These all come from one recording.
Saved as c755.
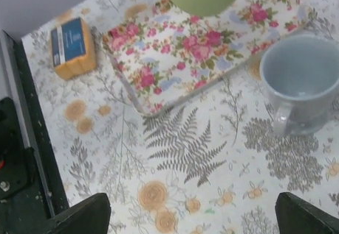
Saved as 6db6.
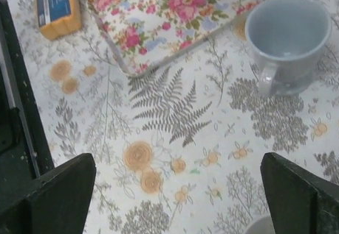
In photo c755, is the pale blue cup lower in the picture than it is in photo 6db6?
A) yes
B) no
A)
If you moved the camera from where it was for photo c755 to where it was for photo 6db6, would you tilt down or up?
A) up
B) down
B)
